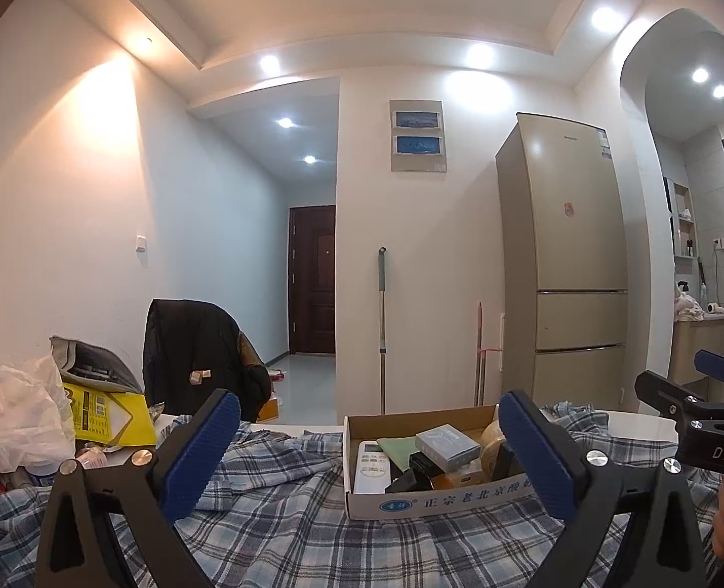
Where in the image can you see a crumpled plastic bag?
(11, 414)

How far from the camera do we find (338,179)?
1.72m

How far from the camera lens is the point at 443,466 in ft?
0.91

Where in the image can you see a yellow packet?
[110, 417]

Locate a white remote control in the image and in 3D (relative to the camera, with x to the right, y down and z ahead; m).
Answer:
(373, 468), at (0.012, 0.204, 0.324)

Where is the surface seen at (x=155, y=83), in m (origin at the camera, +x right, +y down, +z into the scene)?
(-1.453, -1.474, 1.430)

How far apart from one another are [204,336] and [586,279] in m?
1.72

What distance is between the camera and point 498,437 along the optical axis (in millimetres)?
299

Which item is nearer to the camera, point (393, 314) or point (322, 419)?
point (393, 314)

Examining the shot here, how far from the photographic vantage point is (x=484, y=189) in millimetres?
1614

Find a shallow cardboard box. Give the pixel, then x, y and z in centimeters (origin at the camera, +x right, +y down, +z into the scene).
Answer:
(421, 503), at (5.6, 20.2, 24.7)

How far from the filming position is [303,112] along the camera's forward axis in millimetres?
2323

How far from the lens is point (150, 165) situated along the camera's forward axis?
1606mm

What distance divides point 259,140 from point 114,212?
185.6 centimetres

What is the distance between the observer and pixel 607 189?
1049 millimetres

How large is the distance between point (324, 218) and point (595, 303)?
12.708ft

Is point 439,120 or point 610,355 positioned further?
point 439,120

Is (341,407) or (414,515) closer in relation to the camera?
(414,515)

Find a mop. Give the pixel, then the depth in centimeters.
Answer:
(382,328), 166.1 centimeters

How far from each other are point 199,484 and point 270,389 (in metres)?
1.45

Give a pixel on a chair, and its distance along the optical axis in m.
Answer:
(194, 358), 1.271 m

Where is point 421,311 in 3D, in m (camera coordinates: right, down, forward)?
(0.320, 0.096, 1.656)

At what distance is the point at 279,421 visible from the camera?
2.11m
